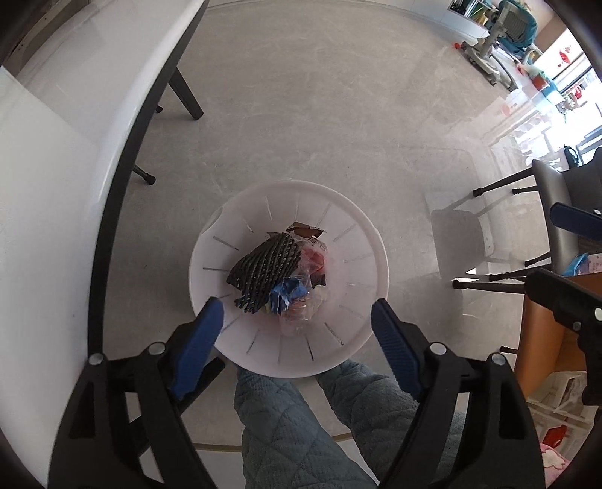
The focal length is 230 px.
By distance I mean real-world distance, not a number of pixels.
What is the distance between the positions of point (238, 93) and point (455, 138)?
111.3cm

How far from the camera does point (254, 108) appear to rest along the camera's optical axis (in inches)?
33.95

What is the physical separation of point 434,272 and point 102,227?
3.258ft

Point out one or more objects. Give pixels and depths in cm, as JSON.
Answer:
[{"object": "bin", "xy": [361, 338], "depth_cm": 27.3}]

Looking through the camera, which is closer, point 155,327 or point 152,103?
point 152,103

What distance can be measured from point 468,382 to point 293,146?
2.978ft

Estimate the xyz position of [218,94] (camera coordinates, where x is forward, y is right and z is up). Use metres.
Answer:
(0.863, -0.360, 0.698)

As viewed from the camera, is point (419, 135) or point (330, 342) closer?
point (330, 342)

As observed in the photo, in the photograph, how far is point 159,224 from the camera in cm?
76.2

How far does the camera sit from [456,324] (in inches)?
31.42

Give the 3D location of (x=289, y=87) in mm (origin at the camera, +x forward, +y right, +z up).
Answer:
(893, -35, 733)

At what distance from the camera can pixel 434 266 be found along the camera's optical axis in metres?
0.823

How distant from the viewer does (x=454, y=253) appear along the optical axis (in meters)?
0.837

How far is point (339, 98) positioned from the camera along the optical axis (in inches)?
35.43

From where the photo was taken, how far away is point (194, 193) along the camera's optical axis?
791mm

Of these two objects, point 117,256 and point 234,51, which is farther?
point 234,51

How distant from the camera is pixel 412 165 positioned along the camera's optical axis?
2.867ft

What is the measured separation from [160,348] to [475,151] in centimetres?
146.5
